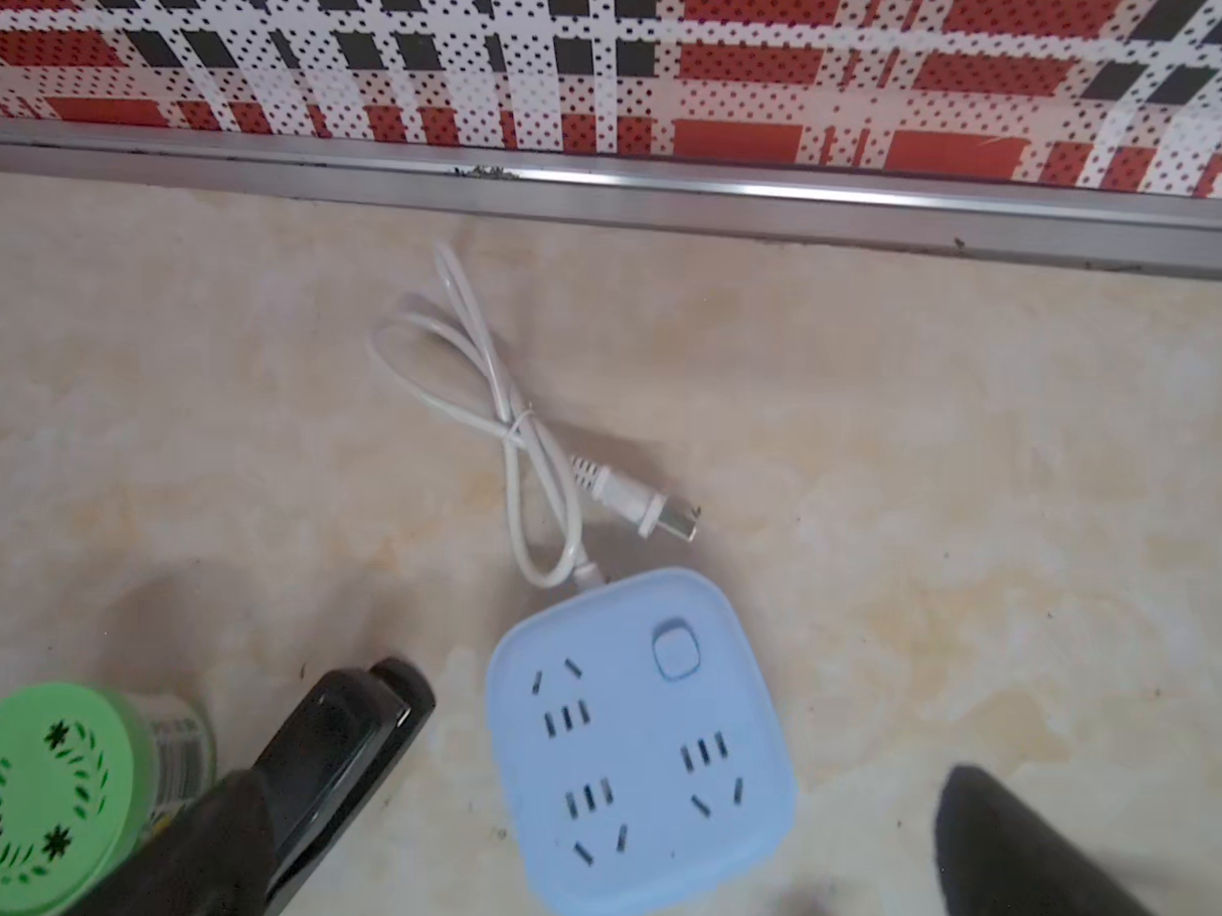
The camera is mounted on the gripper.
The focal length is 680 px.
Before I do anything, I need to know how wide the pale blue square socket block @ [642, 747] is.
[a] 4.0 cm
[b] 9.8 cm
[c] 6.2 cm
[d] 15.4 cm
[b]
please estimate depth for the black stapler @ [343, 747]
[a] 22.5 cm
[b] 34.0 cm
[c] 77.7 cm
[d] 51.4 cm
[a]
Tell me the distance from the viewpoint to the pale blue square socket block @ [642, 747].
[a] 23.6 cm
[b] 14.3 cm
[a]
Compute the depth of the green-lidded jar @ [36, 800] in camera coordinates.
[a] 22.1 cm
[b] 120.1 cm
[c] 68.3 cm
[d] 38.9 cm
[a]
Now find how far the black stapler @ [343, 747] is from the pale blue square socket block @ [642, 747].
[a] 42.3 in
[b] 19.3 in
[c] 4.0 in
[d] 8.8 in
[c]
